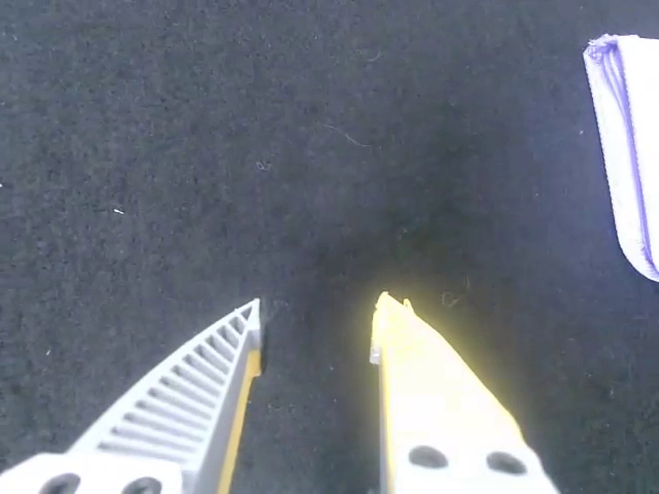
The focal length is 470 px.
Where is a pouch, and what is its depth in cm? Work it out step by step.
Pixel: (628, 154)
Edges: (620, 36), (620, 246)
Size in pixels = 246 - 36 = 210 px
Physical size ≈ 10.2 cm
Depth = focal length · physical size / size in pixels = 470 · 10.2 / 210 = 22.8 cm
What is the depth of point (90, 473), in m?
0.070
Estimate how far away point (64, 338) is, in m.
0.181
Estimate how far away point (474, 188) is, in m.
0.215
